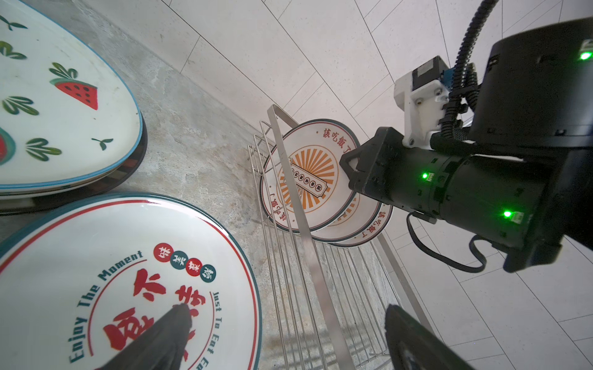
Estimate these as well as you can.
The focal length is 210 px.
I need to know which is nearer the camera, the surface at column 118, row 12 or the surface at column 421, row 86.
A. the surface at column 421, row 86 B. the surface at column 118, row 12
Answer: A
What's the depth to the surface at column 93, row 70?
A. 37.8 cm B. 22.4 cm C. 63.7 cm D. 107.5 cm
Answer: B
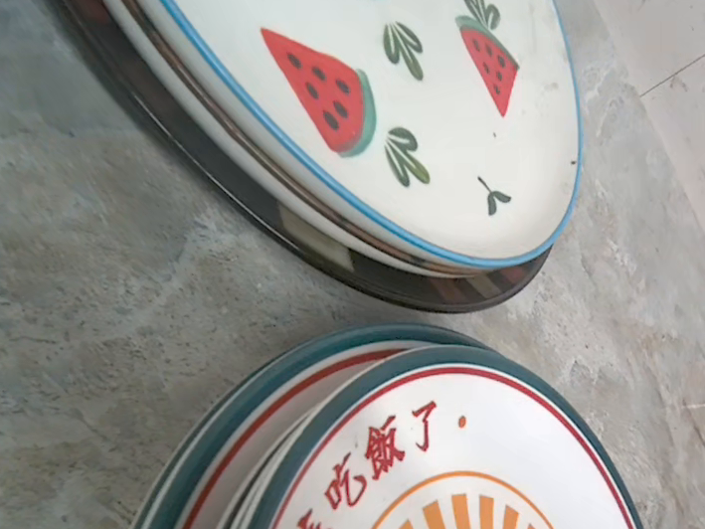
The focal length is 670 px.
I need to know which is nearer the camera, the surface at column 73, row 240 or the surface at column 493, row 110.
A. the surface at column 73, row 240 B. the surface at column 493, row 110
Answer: A
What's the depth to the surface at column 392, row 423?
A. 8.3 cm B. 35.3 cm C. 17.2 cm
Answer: C
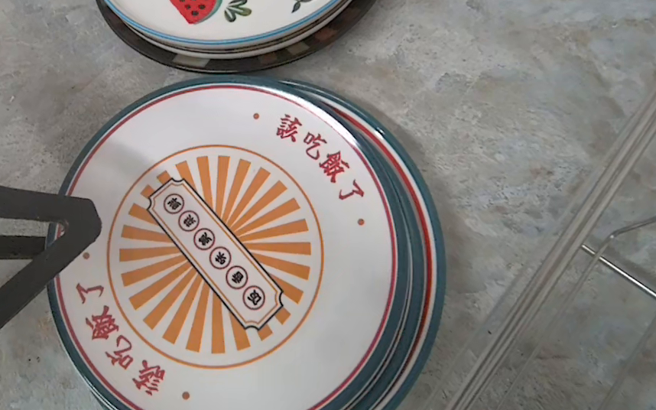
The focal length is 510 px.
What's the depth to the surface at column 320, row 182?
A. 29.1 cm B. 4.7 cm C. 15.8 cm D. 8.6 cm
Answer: A
